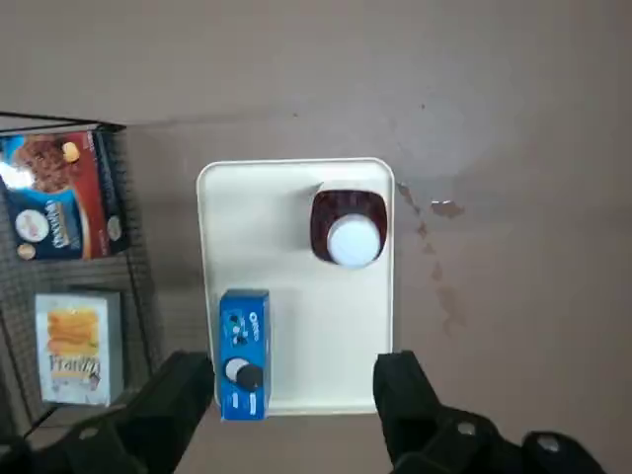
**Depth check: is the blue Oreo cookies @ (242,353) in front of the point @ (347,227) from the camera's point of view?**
no

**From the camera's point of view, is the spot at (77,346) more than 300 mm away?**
yes

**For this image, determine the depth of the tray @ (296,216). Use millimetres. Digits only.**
536

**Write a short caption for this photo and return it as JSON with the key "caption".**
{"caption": "A white tray holding a dark bottle and a blue Oreo box, beside a black wire basket of packaged snacks"}

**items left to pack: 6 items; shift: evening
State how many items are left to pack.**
6 items

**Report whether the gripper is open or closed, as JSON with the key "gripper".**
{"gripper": "open"}

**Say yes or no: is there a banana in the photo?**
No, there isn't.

